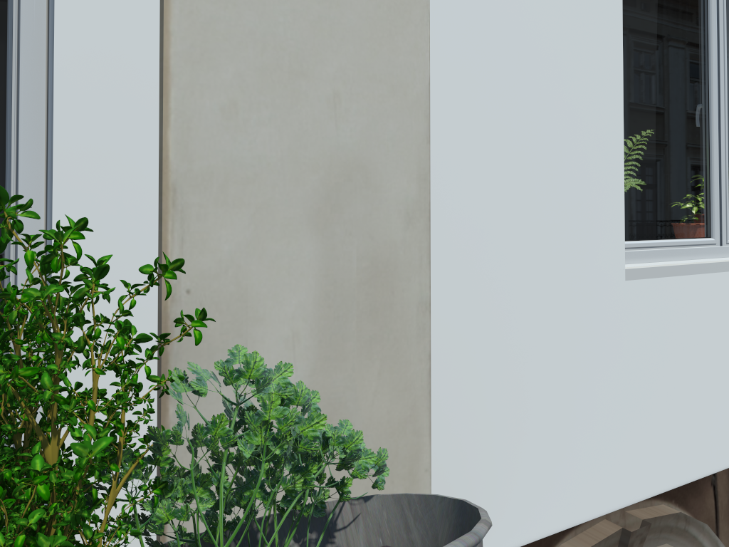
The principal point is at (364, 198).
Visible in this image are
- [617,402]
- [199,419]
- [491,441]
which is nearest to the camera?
[199,419]

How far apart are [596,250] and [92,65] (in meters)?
1.53

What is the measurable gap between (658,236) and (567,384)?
0.80 meters

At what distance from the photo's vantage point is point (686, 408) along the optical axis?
7.26 feet

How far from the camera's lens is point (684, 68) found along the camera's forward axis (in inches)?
97.5

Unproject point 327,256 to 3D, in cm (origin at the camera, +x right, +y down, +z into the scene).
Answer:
(-8, 13, 139)

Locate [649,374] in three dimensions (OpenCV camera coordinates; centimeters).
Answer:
(96, 59, 211)

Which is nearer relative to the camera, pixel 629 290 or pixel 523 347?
pixel 523 347

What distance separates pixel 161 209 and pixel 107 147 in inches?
6.7

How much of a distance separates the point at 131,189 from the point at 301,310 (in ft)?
1.42

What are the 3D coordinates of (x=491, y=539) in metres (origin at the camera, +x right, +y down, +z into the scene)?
(0.35, 0.94, 1.74)

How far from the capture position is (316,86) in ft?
4.53

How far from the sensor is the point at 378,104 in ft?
4.80

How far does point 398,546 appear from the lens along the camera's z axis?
0.44 meters

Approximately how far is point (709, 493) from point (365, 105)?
197cm

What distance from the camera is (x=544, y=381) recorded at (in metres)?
1.85

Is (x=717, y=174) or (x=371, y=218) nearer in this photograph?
(x=371, y=218)

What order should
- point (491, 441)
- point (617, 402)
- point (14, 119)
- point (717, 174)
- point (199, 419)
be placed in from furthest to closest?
point (717, 174) > point (617, 402) > point (491, 441) > point (14, 119) > point (199, 419)

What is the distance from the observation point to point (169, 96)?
122cm

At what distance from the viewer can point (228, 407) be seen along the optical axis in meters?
0.42

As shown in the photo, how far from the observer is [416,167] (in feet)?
4.97

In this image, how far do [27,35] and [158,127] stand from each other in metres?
0.32

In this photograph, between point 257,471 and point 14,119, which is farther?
point 14,119
